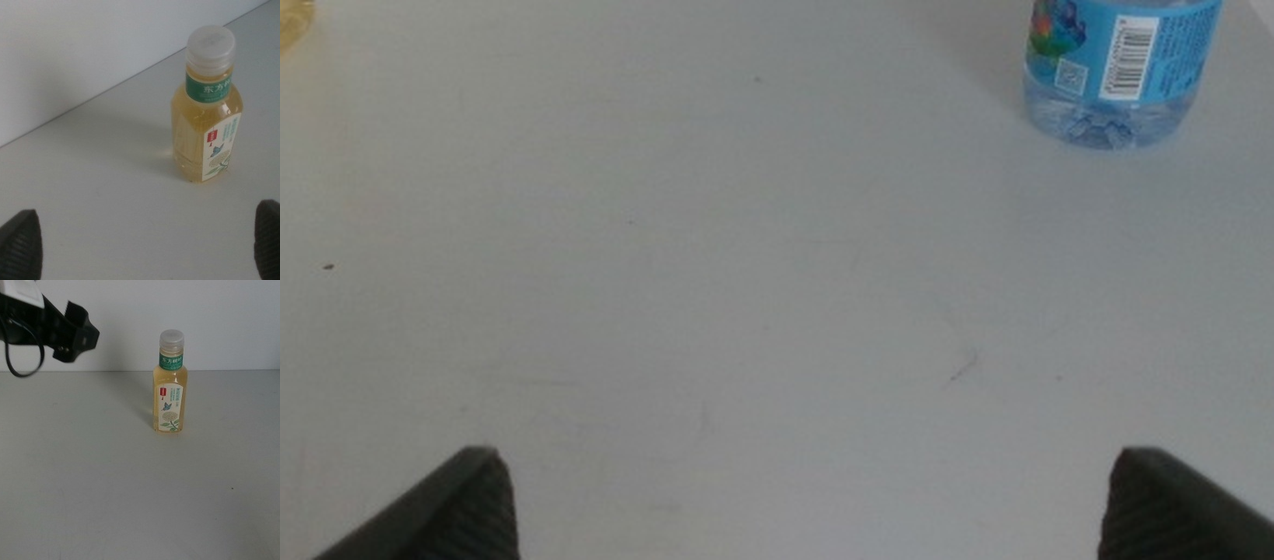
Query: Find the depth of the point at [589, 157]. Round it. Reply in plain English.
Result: From the viewpoint of this photo, the point at [589, 157] is 15 in away.
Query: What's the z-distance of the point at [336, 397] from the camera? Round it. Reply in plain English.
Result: From the look of it, the point at [336, 397] is 11 in from the camera.
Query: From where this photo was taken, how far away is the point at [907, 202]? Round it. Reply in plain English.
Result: The estimated depth of the point at [907, 202] from the camera is 14 in.
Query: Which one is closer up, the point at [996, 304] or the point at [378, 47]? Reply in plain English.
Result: From the camera's viewpoint, the closer of the point at [996, 304] and the point at [378, 47] is the point at [996, 304].
